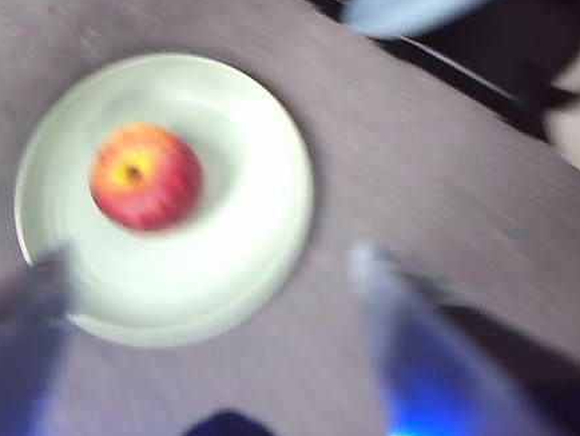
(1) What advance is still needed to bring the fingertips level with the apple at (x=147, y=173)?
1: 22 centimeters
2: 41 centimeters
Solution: 1
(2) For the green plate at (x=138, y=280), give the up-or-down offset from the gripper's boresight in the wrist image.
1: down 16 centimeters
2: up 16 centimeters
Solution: 1
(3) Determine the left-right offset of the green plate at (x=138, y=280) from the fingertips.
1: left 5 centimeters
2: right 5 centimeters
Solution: 1
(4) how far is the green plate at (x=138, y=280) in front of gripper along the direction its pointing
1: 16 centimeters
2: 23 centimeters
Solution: 2
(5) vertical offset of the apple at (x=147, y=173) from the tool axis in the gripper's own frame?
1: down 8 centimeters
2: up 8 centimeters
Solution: 1
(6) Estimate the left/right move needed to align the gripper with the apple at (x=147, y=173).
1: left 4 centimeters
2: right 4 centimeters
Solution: 1
